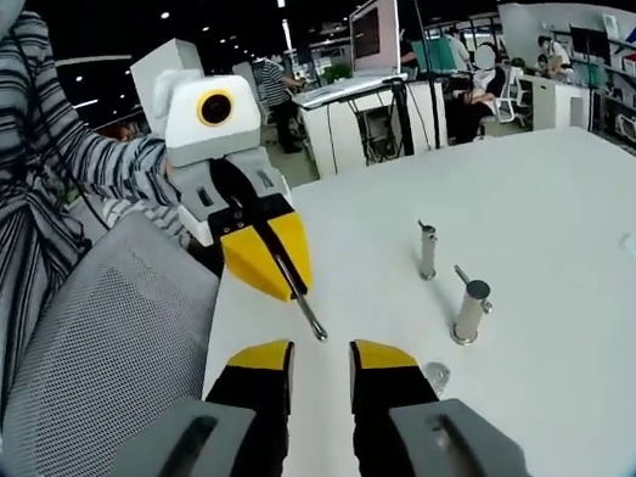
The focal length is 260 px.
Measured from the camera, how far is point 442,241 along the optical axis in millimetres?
300

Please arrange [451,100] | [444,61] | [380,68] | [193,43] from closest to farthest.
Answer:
[380,68]
[444,61]
[451,100]
[193,43]

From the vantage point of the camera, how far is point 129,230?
26.8 centimetres

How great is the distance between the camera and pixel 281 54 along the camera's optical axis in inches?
151.52

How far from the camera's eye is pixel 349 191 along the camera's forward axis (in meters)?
0.46

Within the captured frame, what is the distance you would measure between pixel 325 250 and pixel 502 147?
1.662 feet

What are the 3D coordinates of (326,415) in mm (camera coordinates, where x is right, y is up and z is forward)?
(8, -143, 173)

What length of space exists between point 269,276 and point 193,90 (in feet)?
0.44

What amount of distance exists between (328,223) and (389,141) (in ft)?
8.32

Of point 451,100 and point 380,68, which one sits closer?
point 380,68

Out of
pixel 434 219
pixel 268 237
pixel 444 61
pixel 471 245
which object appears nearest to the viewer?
pixel 268 237

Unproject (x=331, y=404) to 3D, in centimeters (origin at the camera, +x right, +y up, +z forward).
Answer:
(1.2, -13.7, 18.0)

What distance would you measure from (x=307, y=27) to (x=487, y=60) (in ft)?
11.30

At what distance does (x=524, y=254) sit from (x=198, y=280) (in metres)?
0.42

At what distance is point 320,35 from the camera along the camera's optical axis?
3.68m

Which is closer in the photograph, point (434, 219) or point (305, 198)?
point (434, 219)

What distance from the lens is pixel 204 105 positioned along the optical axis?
147 millimetres

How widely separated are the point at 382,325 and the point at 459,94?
8.076 feet

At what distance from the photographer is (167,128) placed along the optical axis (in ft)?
0.48

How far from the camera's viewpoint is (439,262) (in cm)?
27.4

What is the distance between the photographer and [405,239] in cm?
32.2

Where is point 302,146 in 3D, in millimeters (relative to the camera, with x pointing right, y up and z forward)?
(-225, 1346, 3607)

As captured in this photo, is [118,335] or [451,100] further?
[451,100]
